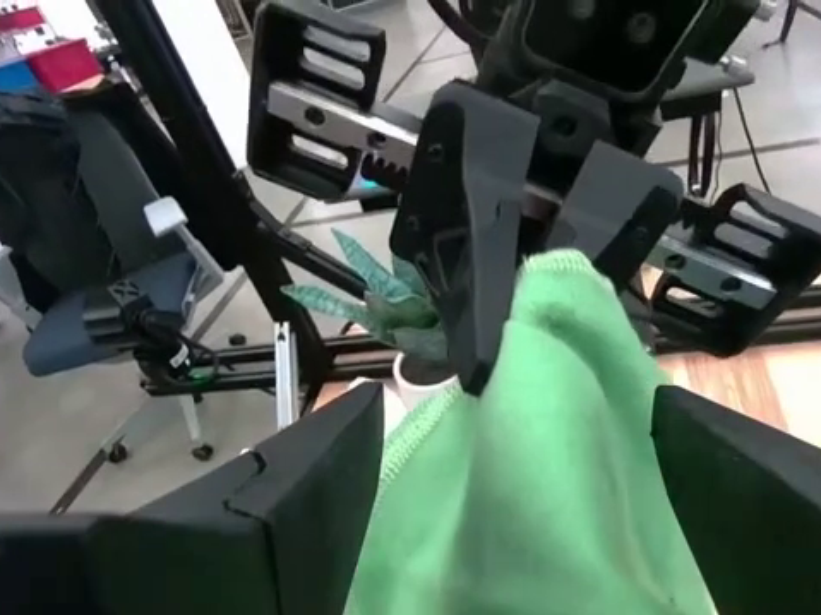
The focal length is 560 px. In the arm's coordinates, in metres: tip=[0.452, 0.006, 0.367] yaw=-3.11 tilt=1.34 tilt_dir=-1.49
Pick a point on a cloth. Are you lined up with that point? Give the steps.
Cloth: pixel (545, 394)
Spot straight below the gripper: (522, 405)
Offset right in the image ≈ 0.005 m
Offset up in the image ≈ -0.002 m
Image right, in the arm's axes = (cos(yaw), sin(yaw)) = (cos(-3.11), sin(-3.11)) = (-1.000, -0.032)
Image up, in the arm's axes = (-sin(yaw), cos(yaw)) = (0.032, -1.000)
Move = offset right × image right + offset up × image up = 0.005 × (-1.000, -0.032) + (-0.002) × (0.032, -1.000) = (-0.005, 0.002) m
Goal = tip + move = (0.452, 0.006) + (-0.005, 0.002) = (0.447, 0.008) m
Length of the move = √((-0.005)² + 0.002²) = 0.005 m
Lined up (within 0.02 m)? 0.005 < 0.02, so yes
